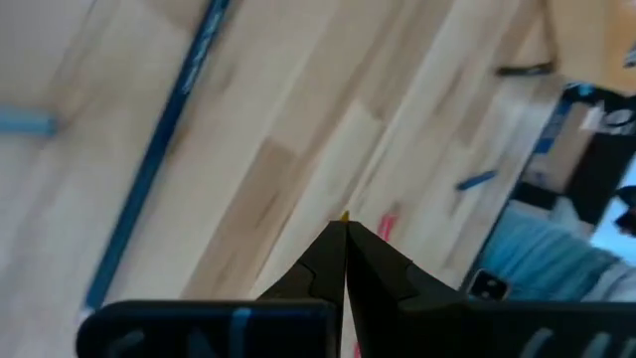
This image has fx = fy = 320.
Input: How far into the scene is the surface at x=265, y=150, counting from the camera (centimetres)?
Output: 17.5
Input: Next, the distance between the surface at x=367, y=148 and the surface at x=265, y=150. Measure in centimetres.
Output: 8.2
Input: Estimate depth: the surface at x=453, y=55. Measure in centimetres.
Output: 25.8
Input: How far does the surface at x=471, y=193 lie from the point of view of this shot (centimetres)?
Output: 36.9
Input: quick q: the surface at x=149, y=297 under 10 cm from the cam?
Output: no
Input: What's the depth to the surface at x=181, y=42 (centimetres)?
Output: 13.1
